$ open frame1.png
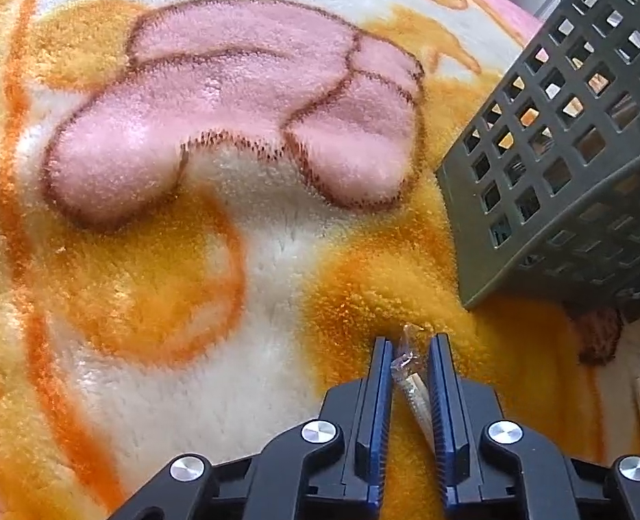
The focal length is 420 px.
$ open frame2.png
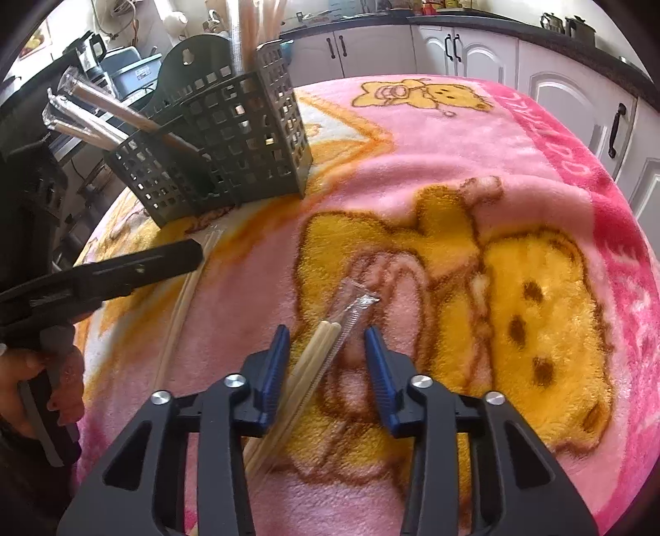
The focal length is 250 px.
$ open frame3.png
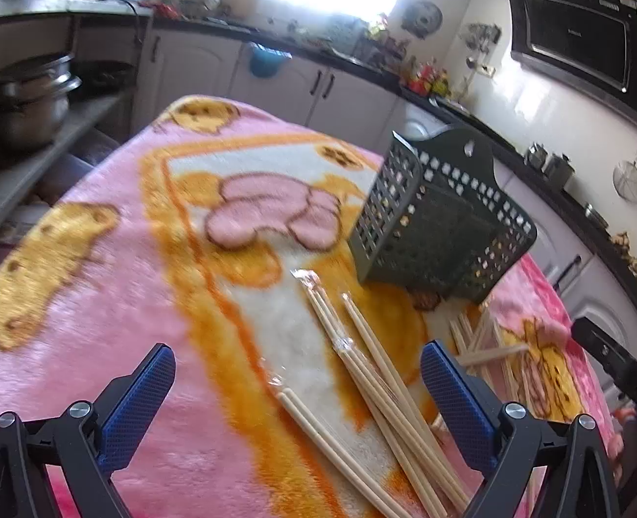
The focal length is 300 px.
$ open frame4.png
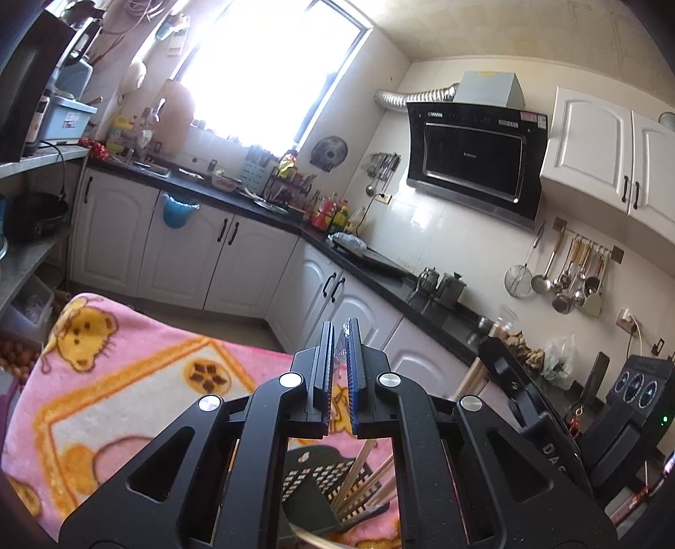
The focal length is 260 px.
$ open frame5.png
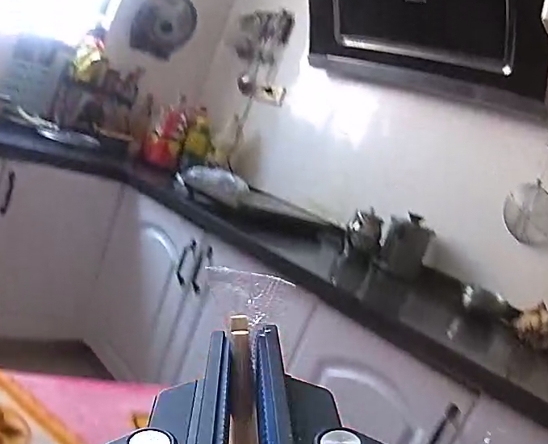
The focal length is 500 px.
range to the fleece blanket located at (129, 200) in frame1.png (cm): 11.2
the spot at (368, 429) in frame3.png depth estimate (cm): 16.5
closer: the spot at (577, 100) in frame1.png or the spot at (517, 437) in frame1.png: spot at (517, 437) in frame1.png
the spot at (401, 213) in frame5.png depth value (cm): 152.4
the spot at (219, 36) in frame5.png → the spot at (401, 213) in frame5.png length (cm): 125.1
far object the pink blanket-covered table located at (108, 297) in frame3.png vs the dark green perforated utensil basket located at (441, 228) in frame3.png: dark green perforated utensil basket
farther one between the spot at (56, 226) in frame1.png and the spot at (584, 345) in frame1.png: spot at (584, 345) in frame1.png
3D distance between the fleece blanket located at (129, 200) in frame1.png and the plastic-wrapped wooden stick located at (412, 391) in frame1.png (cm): 9.6
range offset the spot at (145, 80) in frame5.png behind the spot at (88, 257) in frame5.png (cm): 47.5
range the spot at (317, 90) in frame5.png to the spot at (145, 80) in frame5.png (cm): 73.7
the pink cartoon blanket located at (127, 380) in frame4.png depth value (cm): 27.6
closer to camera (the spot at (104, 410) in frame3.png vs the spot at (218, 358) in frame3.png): spot at (104, 410) in frame3.png
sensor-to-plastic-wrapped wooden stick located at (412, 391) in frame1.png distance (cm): 11.1
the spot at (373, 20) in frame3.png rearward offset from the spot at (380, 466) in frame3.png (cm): 133.4
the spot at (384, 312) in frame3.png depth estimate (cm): 25.2
